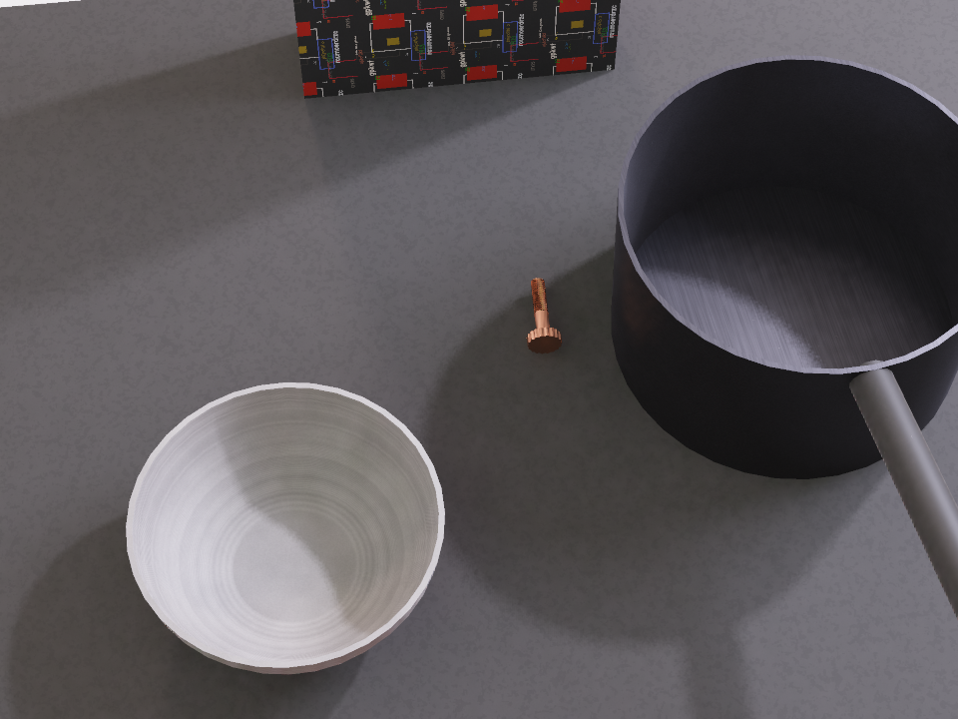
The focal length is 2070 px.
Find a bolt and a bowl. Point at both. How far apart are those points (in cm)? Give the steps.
Bolt: pixel (543, 331), depth ≈ 113.7 cm
Bowl: pixel (285, 527), depth ≈ 109.1 cm
Gap across the image ≈ 17.2 cm
Depth gap = 113.7 - 109.1 = 4.6 cm
Total distance = √(gap across the image² + depth gap²) = √(17.2² + 4.6²) = 17.8 cm
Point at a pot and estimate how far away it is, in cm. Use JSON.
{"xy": [796, 272], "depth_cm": 117.5}
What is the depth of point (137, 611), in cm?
107.0
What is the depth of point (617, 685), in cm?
104.9
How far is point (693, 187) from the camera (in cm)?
118.5
